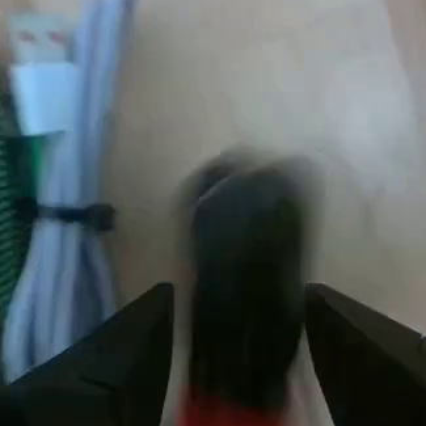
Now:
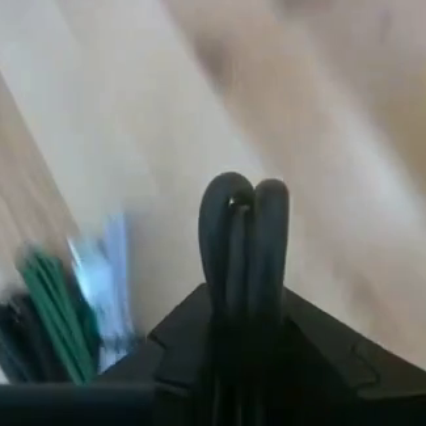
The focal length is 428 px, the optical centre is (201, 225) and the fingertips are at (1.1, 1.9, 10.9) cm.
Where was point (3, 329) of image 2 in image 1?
out of view
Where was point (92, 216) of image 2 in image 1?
[60, 1]
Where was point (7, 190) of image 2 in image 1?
out of view
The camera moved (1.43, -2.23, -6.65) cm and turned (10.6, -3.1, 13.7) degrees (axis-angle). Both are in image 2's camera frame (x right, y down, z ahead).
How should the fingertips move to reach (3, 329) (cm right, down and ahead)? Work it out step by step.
Match in image 1: out of view, so can't triangulate
Estimated depth ~ 18.2 cm
Right of the camera = (x - centre x) * depth / focal length = (3 - 201) * 18.2 / 428 = -8.4 cm
Down from the camera = (y - centre y) * depth / focal length = (329 - 225) * 18.2 / 428 = 4.4 cm
Offset = (right, down, depth) - fingertips = (-8.4, 4.4, 18.2) - (1.1, 1.9, 10.9) = (-9.5, 2.5, 7.3) cm
Between the fingers? no
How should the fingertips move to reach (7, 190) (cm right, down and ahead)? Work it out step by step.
Match in image 1: out of view, so can't triangulate
Estimated depth ~ 20.9 cm
Right of the camera = (x - centre x) * depth / focal length = (7 - 201) * 20.9 / 428 = -9.5 cm
Down from the camera = (y - centre y) * depth / focal length = (190 - 225) * 20.9 / 428 = -1.7 cm
Offset = (right, down, depth) - fingertips = (-9.5, -1.7, 20.9) - (1.1, 1.9, 10.9) = (-10.6, -3.6, 10.0) cm
Between the fingers? no
